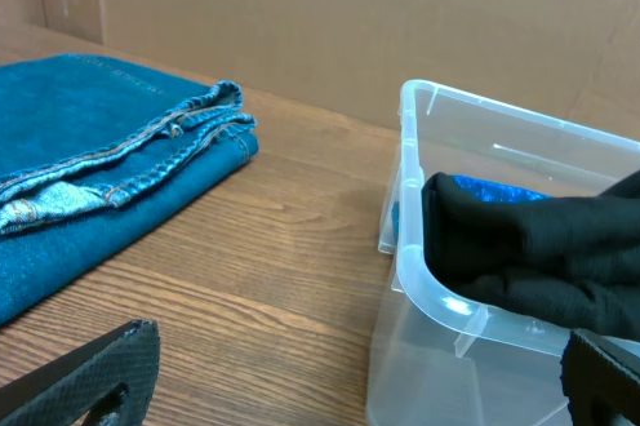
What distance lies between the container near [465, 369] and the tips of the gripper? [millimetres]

104 millimetres

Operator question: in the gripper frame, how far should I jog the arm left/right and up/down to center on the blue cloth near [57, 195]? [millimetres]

193 millimetres to the left and 44 millimetres down

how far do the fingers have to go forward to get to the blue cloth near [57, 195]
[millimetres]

169 millimetres

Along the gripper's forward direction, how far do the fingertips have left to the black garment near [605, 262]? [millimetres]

61 millimetres

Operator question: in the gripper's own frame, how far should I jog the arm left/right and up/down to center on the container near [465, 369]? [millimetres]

46 millimetres to the right and 73 millimetres down

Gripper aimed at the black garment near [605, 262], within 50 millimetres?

no

